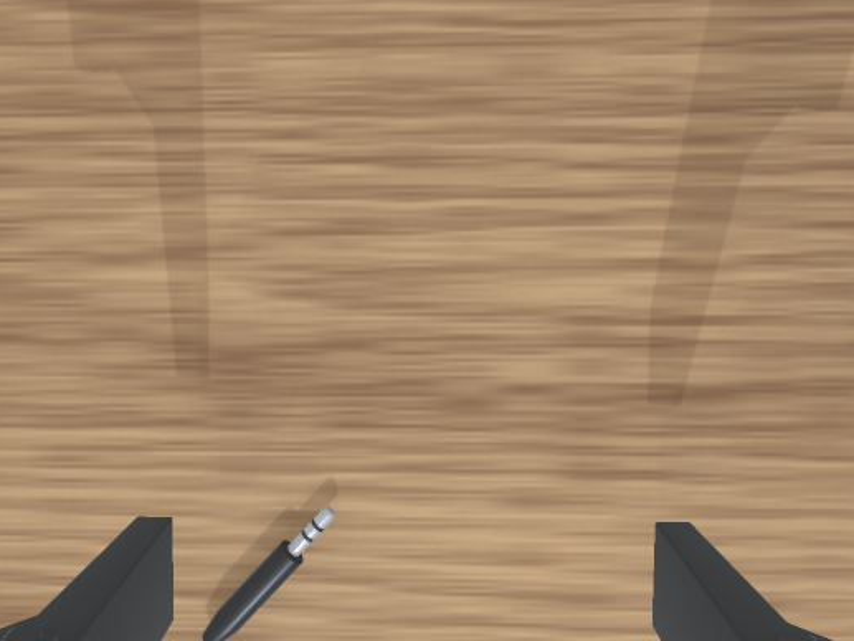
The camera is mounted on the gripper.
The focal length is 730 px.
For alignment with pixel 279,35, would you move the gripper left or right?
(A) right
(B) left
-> B
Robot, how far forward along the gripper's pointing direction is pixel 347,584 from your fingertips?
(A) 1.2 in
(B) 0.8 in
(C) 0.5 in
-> A
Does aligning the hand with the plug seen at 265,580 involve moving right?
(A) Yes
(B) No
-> B
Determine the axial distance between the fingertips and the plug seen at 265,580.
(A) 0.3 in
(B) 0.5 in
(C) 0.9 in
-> C
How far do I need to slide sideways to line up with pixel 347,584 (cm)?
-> 1.6 cm to the left
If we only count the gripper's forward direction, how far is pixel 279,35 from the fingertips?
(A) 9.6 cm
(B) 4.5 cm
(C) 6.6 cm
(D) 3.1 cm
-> D
